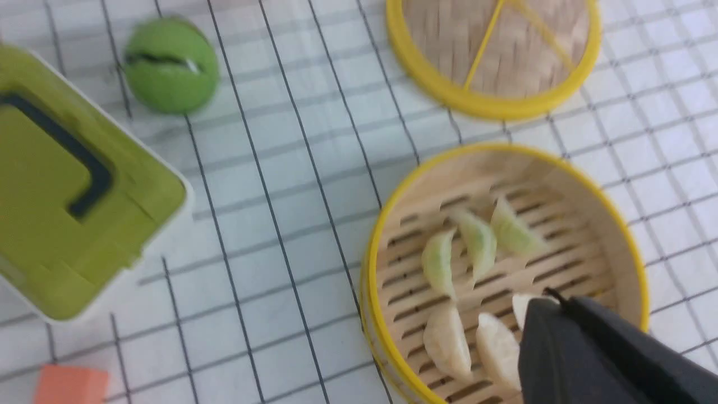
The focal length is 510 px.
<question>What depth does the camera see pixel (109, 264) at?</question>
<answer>12.9 inches.</answer>
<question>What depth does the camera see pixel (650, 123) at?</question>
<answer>20.9 inches.</answer>
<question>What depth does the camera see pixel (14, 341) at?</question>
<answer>14.9 inches.</answer>
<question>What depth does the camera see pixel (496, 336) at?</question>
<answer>15.1 inches.</answer>
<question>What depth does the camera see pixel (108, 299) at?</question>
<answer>15.5 inches.</answer>
